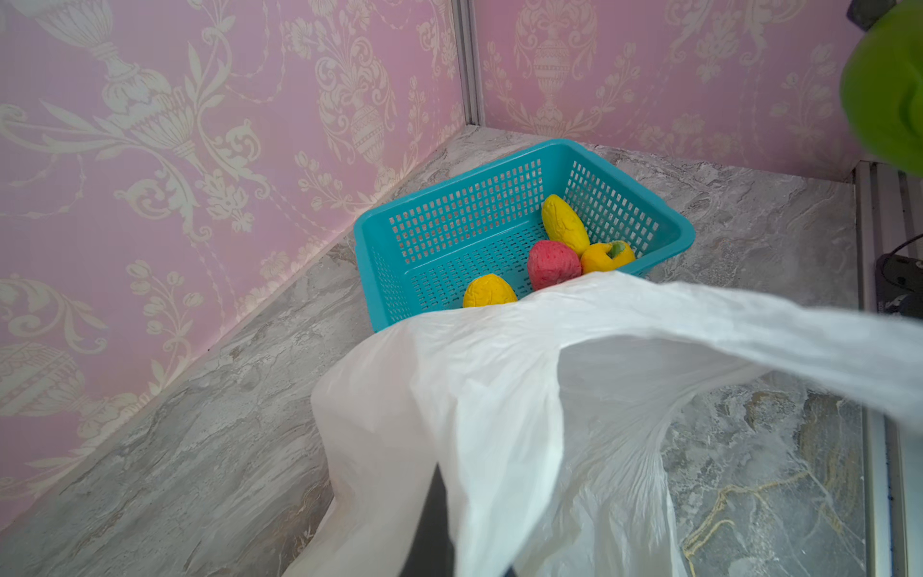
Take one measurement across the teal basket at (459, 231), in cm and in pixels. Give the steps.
Physical size ≈ 36.8 cm
Edges: (357, 258), (655, 195)
Apparent size = √((655 − 357)² + (258 − 195)²) = 305 px
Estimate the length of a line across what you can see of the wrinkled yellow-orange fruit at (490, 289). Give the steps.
Physical size ≈ 5.6 cm
Edges: (466, 292), (511, 287)
Apparent size = √((511 − 466)² + (292 − 287)²) = 45 px
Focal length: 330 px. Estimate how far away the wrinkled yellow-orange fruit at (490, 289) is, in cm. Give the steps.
Depth = focal length × physical size / apparent size = 330 × 5.6 / 45 = 41.1 cm
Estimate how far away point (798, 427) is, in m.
0.31
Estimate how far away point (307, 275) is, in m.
0.56
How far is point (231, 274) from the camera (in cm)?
50.8
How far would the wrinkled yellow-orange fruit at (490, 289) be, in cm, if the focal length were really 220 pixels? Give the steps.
Depth = focal length × physical size / apparent size = 220 × 5.6 / 45 = 27.4 cm
